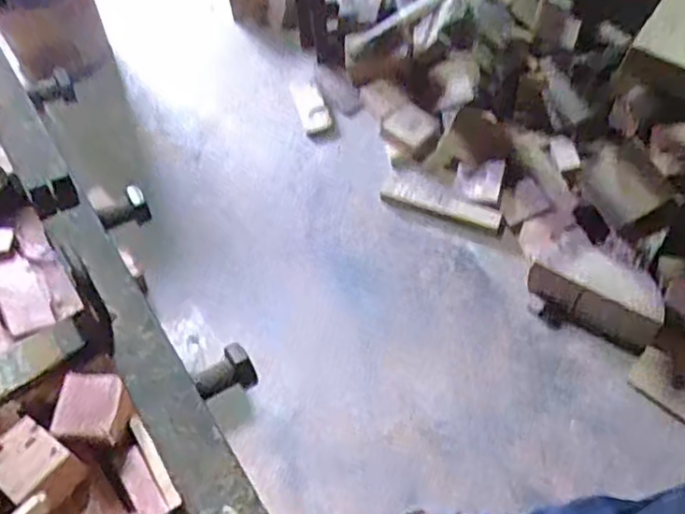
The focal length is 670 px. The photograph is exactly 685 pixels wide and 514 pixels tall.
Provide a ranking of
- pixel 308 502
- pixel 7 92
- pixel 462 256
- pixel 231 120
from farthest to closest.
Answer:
pixel 231 120
pixel 462 256
pixel 308 502
pixel 7 92

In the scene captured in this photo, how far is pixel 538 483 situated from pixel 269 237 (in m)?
0.854

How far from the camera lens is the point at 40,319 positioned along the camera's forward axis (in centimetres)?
137.7

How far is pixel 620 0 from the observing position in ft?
3.343

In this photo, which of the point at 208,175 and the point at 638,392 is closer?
the point at 638,392

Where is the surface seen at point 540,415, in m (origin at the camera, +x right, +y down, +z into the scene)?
(0.411, 0.328, 1.386)

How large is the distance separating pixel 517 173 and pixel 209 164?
774 mm

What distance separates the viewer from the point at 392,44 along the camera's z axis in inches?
71.16

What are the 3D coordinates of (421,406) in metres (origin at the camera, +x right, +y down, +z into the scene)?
(0.166, 0.312, 1.398)

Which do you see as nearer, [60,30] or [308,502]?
[308,502]

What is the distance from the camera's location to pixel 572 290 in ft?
4.553

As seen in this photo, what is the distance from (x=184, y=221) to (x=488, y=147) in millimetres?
793

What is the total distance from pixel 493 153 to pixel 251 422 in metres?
0.903

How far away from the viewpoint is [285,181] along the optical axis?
1711 millimetres

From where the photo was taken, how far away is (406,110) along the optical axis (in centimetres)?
171.5

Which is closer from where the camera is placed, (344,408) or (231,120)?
(344,408)

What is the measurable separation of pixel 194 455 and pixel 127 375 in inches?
3.93

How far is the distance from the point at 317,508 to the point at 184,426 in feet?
2.636

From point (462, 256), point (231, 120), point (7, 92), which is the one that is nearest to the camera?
point (7, 92)

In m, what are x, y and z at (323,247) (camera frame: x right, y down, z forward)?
(-0.048, -0.025, 1.699)

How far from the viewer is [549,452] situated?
1339mm

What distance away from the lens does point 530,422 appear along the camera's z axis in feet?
4.523

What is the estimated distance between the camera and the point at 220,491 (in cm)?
54.1
